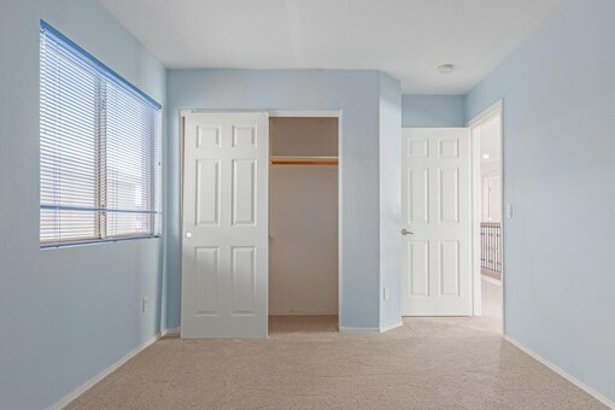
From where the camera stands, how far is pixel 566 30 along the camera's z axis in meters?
2.85

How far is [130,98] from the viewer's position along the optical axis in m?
3.51

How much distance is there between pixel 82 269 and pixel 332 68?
265 cm

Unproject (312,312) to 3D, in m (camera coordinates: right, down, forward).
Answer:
(0.06, 1.17, 4.91)

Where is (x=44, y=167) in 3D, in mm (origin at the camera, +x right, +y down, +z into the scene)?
(-1359, -196, 2427)

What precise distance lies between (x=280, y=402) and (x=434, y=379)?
1016mm

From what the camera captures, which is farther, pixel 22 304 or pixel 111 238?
pixel 111 238

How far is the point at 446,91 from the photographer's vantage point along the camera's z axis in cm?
483

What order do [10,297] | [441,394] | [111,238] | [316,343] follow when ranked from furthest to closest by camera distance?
[316,343] → [111,238] → [441,394] → [10,297]

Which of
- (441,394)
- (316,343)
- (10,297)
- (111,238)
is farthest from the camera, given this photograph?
(316,343)

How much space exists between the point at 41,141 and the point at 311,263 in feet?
10.0

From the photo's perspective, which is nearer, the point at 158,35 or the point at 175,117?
the point at 158,35

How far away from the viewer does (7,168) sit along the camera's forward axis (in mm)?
2113

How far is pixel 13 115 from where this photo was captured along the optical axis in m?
2.15

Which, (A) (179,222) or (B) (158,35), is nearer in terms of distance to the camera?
(B) (158,35)

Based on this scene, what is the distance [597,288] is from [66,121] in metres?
3.16

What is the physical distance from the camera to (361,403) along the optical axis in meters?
2.50

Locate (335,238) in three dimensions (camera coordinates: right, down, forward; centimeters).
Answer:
(31, 36, 497)

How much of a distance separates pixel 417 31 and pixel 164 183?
8.15ft

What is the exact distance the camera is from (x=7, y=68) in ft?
6.94

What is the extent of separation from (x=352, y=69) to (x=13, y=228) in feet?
9.84

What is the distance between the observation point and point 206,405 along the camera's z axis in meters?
2.50

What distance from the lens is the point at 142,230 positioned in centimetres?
376
